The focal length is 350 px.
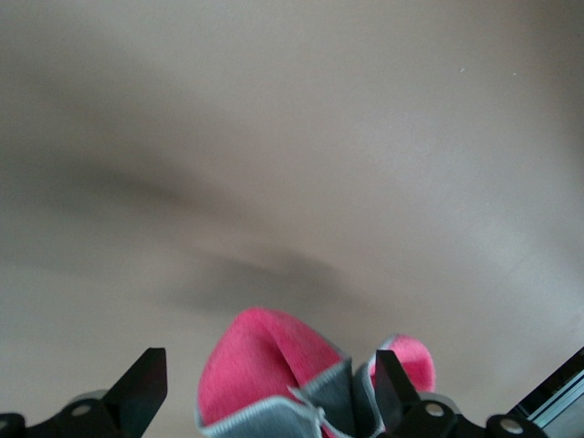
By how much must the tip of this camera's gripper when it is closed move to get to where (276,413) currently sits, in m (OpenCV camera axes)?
(0.001, 0.040, 0.023)

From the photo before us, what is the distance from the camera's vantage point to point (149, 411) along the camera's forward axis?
0.134m

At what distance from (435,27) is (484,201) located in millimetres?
291

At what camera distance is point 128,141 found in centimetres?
30.0

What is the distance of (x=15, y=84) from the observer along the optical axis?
251 millimetres

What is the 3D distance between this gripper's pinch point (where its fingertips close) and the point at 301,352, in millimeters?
50

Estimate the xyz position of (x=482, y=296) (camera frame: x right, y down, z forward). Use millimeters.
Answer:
(377, 147, 708)

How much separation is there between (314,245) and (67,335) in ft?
0.973

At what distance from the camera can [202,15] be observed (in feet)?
0.889

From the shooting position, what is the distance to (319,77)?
334 mm

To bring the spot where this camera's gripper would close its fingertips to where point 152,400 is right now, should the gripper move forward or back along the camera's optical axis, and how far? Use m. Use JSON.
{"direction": "back", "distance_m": 0.028}

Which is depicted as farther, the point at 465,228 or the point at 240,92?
the point at 465,228

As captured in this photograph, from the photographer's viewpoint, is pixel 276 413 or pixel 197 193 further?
pixel 197 193

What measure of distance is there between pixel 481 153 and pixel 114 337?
1.710ft

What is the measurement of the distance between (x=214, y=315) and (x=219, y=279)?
0.060 metres

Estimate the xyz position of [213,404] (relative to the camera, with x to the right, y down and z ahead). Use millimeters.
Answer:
(-47, 105, 203)

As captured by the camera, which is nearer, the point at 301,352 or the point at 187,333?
the point at 301,352

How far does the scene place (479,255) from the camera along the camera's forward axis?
2.038ft

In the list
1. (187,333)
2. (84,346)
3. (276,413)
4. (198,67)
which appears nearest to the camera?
(276,413)

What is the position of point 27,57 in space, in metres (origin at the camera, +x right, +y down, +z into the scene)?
(-0.187, -0.116, 0.246)

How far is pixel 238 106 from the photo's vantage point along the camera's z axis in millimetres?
320

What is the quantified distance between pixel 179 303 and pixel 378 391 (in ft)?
1.071

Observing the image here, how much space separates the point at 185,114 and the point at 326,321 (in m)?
0.377

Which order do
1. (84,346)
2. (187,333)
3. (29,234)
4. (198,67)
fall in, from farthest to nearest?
(187,333), (84,346), (29,234), (198,67)

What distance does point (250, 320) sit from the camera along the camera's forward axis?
0.236m

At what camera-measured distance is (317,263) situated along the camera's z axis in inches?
18.50

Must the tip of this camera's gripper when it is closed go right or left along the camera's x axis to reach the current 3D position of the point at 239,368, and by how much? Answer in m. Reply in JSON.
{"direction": "left", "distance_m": 0.023}
